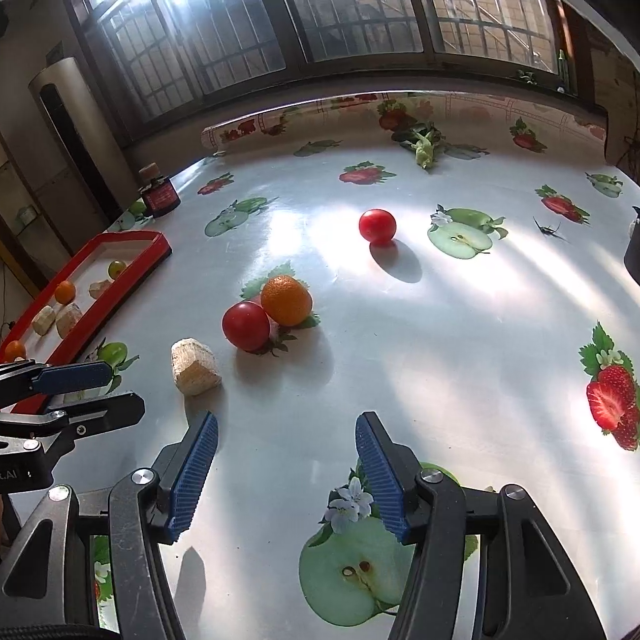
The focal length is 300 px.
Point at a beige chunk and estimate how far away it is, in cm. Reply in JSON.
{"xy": [193, 363], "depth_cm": 18.0}
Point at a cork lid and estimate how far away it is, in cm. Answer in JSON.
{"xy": [149, 172], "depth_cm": 40.8}
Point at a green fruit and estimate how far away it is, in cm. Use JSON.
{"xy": [459, 240], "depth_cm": 22.2}
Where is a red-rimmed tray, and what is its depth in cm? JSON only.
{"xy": [89, 265], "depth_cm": 41.9}
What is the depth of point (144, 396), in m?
0.210
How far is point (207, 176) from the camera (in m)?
0.544
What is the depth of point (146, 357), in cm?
23.7
